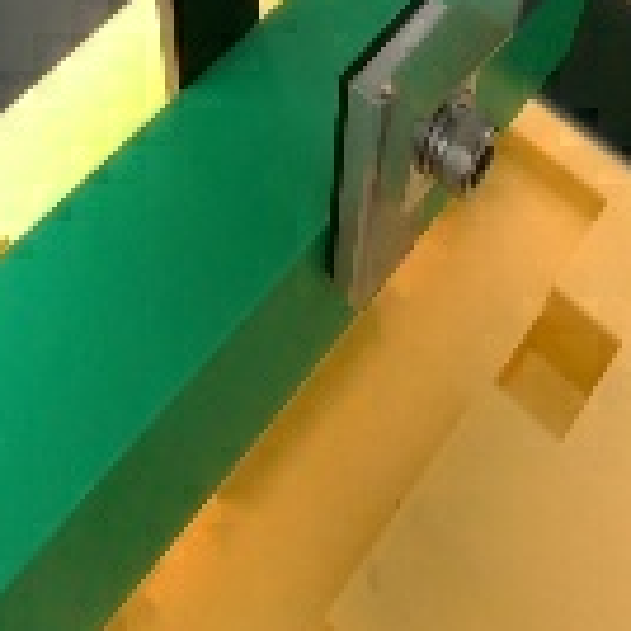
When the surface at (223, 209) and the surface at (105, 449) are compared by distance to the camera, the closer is the surface at (105, 449).
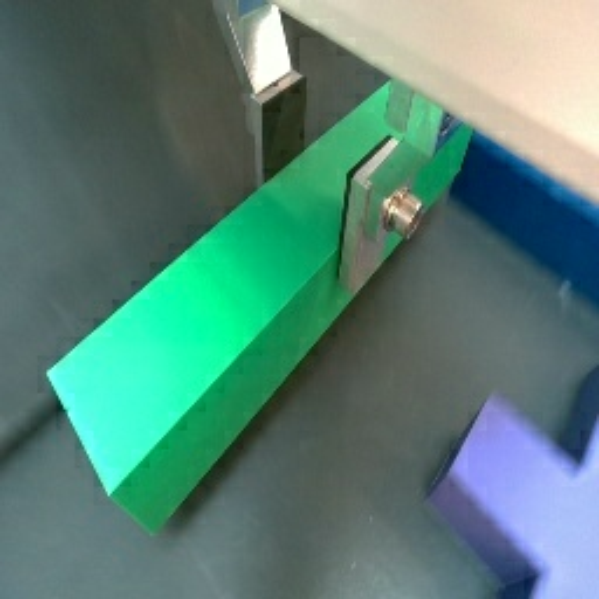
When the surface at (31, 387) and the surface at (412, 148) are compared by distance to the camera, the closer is the surface at (412, 148).
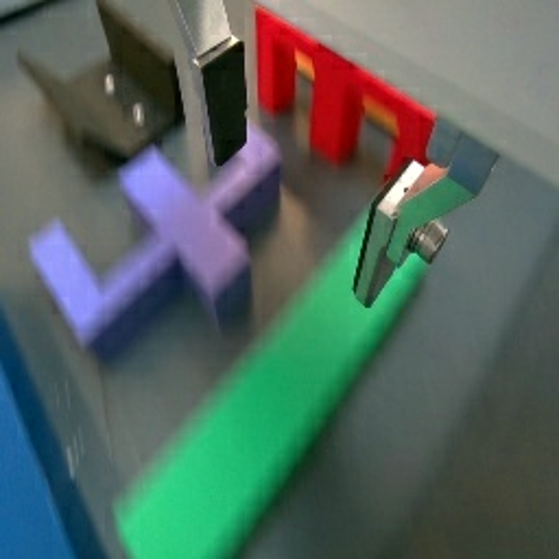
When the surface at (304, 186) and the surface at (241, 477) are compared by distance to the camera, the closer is the surface at (241, 477).
